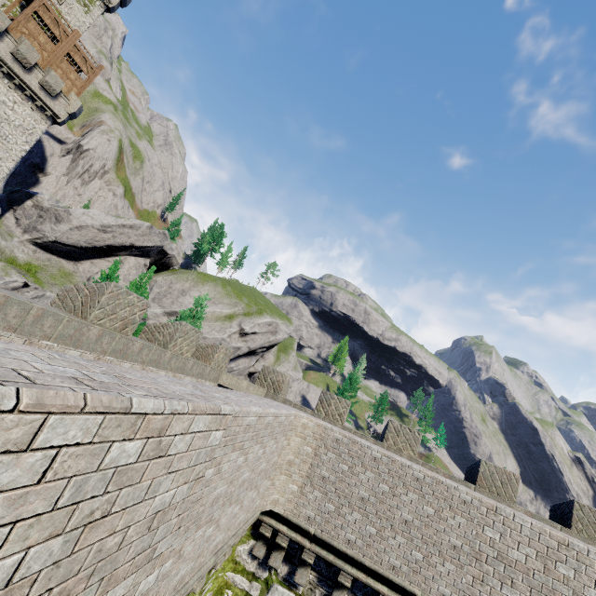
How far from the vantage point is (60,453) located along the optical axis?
162cm

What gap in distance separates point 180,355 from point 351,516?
21.9ft

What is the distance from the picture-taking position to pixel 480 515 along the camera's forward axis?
7.33 m

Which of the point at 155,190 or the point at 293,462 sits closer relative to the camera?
the point at 293,462

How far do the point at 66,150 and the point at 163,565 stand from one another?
232ft

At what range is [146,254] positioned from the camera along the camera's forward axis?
4456cm

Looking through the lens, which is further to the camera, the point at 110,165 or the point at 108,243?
the point at 110,165

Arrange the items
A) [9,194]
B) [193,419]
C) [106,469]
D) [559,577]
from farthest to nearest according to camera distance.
[9,194] → [559,577] → [193,419] → [106,469]

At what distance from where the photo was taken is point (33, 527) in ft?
5.29

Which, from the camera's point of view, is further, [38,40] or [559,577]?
[38,40]

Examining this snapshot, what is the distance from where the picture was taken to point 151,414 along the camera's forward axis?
2.25m

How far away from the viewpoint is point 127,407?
6.50 feet

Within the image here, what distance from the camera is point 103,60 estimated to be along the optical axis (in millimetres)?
68500

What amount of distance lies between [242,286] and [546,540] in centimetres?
5635

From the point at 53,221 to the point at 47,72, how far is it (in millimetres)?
15763

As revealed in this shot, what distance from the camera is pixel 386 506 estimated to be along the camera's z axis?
7.71 metres

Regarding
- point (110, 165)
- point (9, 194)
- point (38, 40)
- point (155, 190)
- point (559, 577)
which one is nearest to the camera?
point (559, 577)

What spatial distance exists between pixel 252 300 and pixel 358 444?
4769 cm

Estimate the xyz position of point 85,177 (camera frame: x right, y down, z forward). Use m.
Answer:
(-38.65, -21.90, 54.12)

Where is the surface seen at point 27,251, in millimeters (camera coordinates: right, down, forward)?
(-31461, -5361, 34656)

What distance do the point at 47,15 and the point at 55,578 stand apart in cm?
4369

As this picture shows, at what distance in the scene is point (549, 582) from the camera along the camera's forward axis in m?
6.70

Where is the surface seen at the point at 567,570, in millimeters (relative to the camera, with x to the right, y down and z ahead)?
(6085, 6148, 6727)
